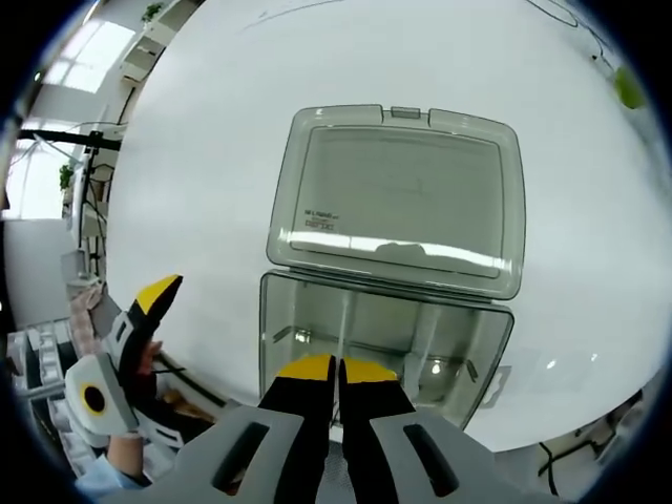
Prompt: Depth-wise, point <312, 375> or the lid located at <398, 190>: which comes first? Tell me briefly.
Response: Point <312, 375> sits closer.

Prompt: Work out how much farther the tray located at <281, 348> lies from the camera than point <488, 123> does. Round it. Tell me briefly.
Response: Something like 7 centimeters.

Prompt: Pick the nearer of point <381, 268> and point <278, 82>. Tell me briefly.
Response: Point <381, 268> is the nearer one.

